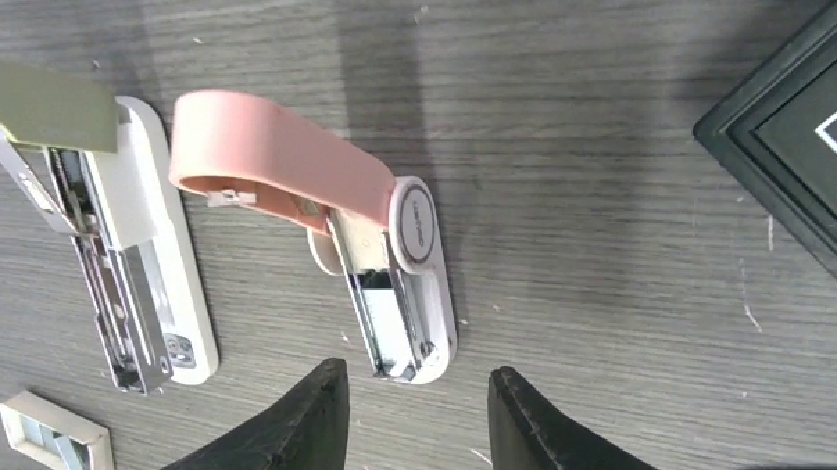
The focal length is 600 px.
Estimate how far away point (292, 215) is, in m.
0.146
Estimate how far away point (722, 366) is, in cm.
15.7
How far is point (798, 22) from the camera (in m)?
0.121
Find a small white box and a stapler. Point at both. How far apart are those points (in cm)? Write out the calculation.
Small white box: pixel (53, 436), depth ≈ 28.9 cm
Stapler: pixel (257, 158), depth ≈ 10.7 cm
Difference in the image plane ≈ 17.7 cm
Depth difference = 28.9 − 10.7 = 18.2 cm
Distance = √(difference in the image plane² + depth difference²) = √(17.7² + 18.2²) = 25.4 cm
